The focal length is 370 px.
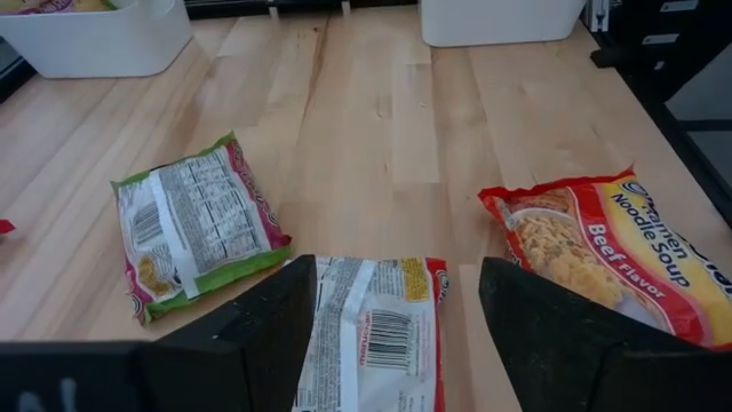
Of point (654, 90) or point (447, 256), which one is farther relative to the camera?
point (654, 90)

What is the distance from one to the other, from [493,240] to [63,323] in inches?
12.01

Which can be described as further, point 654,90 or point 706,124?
point 706,124

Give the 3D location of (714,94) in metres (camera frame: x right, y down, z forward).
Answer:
(1.489, -0.496, 1.580)

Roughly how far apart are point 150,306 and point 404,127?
25.6 cm

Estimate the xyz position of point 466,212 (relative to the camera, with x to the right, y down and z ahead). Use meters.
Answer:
(0.076, 0.002, 0.288)

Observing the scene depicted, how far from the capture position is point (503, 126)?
348mm

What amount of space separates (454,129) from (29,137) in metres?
0.453

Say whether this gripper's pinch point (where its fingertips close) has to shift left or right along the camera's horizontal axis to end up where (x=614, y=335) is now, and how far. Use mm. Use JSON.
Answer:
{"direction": "right", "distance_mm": 31}

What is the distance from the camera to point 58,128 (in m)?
0.405

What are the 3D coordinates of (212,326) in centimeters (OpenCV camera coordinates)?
(-2.7, 2.0, 6.3)

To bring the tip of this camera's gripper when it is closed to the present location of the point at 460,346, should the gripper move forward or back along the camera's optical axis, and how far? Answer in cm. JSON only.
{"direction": "forward", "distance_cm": 11.3}

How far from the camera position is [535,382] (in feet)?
0.254

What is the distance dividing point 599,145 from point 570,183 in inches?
3.68

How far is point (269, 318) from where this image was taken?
6.8 cm

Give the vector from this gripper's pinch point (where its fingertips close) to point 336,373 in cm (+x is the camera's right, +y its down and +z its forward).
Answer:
(-2.6, 6.2, 7.3)

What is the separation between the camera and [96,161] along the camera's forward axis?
36.3cm

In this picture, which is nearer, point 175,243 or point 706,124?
point 175,243

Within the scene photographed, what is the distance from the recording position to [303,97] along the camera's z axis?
15.89 inches

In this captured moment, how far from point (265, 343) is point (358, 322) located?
13.7 cm

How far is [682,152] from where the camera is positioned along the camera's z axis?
310mm

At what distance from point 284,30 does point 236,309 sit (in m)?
0.522

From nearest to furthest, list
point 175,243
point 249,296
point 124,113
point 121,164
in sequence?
point 249,296 < point 175,243 < point 121,164 < point 124,113

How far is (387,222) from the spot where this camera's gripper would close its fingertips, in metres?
0.178

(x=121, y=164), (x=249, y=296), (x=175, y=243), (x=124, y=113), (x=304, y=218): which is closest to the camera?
(x=249, y=296)

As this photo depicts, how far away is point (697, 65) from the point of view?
1.876 ft

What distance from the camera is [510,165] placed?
1.037ft
